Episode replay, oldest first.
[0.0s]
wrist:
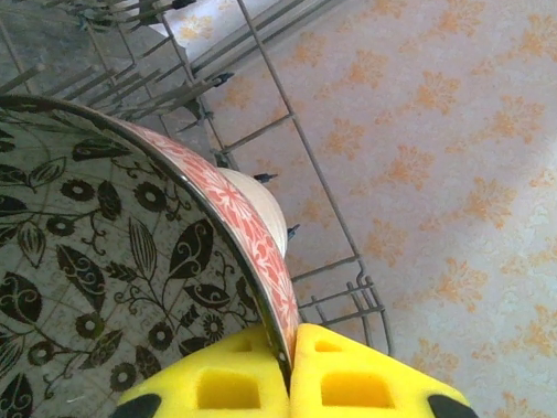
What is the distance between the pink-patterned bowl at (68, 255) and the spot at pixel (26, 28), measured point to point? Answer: 33.2 centimetres.
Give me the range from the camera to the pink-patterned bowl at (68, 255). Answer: 14.5 centimetres.
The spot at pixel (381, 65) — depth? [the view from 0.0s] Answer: 53.2 centimetres.
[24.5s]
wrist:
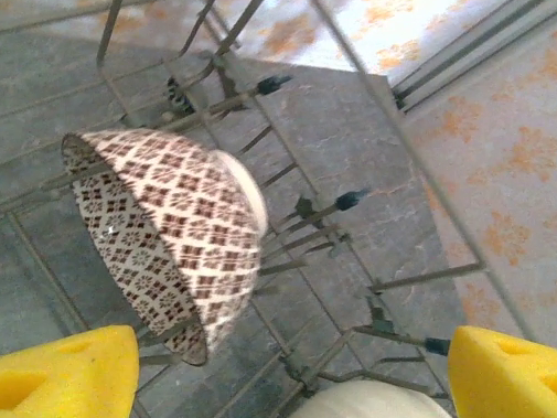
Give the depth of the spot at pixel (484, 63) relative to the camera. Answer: 44.4 centimetres.
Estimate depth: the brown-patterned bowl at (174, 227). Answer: 15.2 centimetres.
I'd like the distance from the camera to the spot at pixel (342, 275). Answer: 37.5 centimetres.
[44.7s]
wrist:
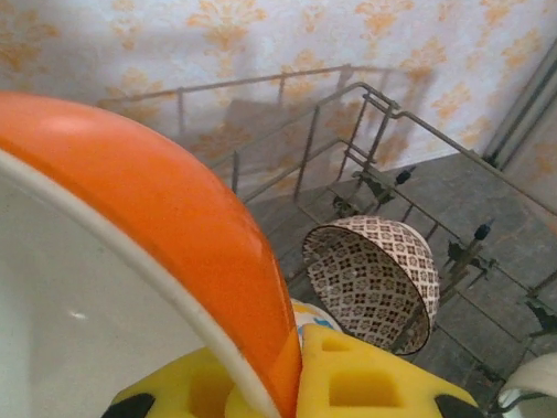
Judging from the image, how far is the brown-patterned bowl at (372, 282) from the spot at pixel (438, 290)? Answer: 8.3 centimetres.
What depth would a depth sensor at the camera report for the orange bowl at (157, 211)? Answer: 6.0 centimetres.
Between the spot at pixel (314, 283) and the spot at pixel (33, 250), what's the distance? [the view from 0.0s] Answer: 43.4 centimetres.
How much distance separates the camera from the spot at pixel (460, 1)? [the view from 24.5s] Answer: 38.5 centimetres.
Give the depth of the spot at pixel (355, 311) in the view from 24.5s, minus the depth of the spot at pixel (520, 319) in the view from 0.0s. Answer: -6.4 centimetres.
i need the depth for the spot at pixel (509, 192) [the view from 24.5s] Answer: 44.7 centimetres.
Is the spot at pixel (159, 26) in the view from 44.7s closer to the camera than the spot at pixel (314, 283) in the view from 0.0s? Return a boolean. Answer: True
